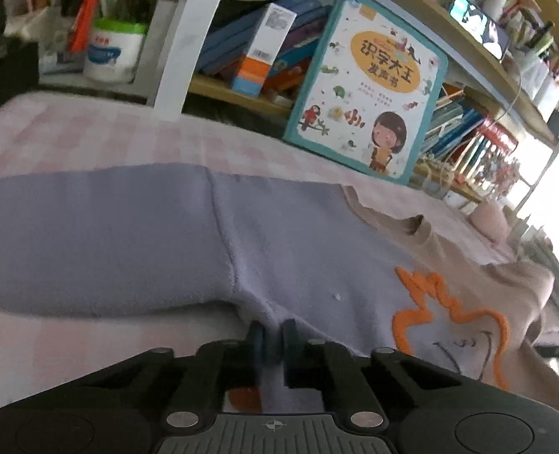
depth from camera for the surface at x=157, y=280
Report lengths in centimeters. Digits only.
15.8
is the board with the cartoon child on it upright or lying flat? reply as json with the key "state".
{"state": "upright"}
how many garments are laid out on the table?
there is one garment laid out.
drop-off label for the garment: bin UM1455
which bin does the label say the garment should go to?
the label says it should go to bin UM1455.
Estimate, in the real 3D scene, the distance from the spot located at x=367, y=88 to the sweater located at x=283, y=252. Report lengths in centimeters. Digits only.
36.1
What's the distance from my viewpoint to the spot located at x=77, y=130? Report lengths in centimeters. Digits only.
26.2
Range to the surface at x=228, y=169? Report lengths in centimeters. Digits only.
31.3
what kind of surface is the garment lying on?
it's lying on a pale, light wood-look tabletop.
